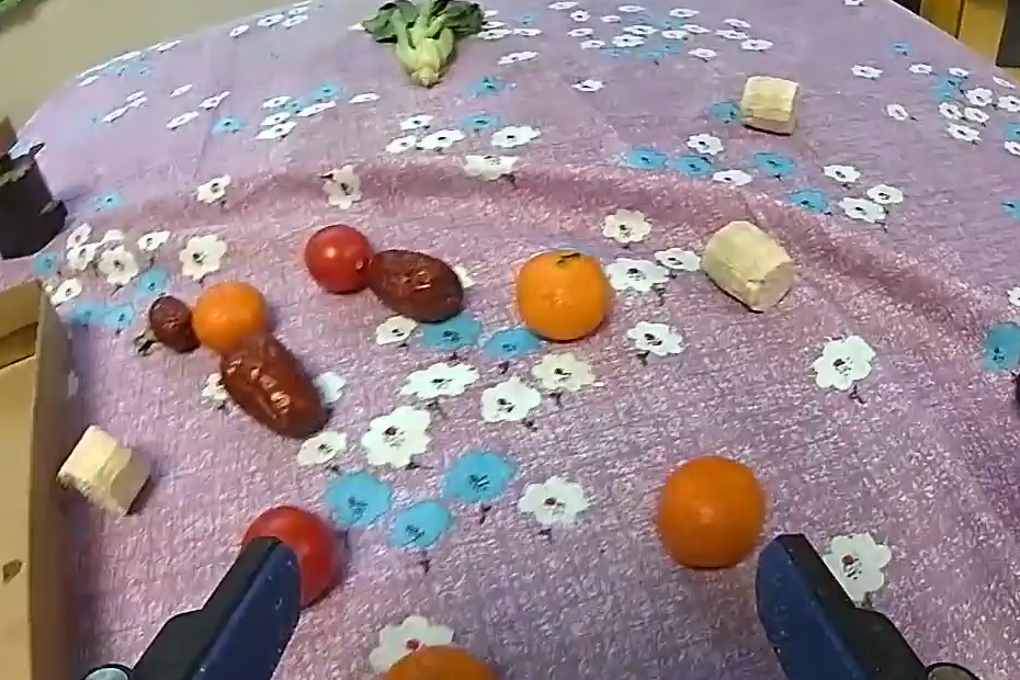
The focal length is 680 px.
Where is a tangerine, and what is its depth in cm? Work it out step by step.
Pixel: (710, 505)
Opposite edges: (699, 568), (721, 457)
Span in pixels = √((721 - 699)² + (568 - 457)²) = 113 px
Actual span ≈ 3.3 cm
Depth = focal length · actual span / span in pixels = 680 · 3.3 / 113 = 19.9 cm
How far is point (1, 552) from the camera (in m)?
0.204
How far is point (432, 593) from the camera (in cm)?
19.5
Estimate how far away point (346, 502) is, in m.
0.220
